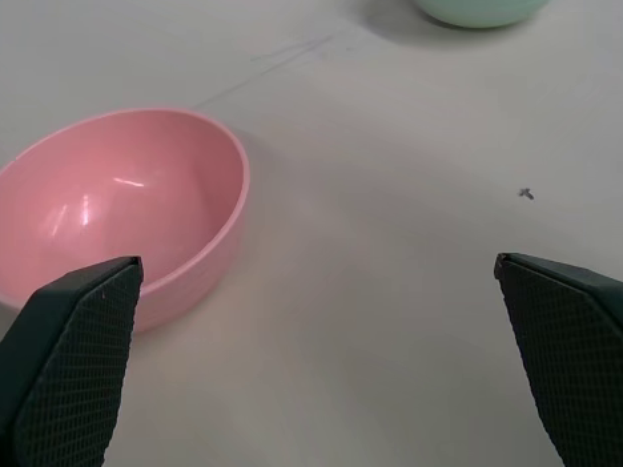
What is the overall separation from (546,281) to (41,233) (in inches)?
10.30

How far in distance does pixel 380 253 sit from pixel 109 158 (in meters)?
0.16

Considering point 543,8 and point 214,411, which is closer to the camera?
point 214,411

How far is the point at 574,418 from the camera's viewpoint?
0.264ft

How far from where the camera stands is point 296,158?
326 mm

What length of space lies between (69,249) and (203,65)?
0.21 m

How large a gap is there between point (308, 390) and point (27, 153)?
0.633 ft

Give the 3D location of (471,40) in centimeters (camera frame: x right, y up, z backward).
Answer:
(11.9, 14.4, -39.8)

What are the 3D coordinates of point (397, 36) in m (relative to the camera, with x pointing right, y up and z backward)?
(0.067, 0.155, -0.417)

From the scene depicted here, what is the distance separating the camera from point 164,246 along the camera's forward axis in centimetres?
27.5

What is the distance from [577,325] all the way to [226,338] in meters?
0.18

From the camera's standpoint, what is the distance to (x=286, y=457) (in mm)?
205

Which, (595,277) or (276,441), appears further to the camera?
(276,441)

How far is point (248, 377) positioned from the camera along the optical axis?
0.23m

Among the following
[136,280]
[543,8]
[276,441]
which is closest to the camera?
[136,280]

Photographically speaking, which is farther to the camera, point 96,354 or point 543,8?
point 543,8

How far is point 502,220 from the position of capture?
0.915ft

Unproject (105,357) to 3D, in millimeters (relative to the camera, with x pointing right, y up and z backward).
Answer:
(-32, -19, -80)

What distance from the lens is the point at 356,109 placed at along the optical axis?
0.36m

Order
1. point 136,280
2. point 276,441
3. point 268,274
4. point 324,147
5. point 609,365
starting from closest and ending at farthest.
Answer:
point 609,365
point 136,280
point 276,441
point 268,274
point 324,147

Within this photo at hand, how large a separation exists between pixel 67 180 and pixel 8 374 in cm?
25.6

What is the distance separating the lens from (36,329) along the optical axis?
6.5 cm

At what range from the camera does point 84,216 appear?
0.29m
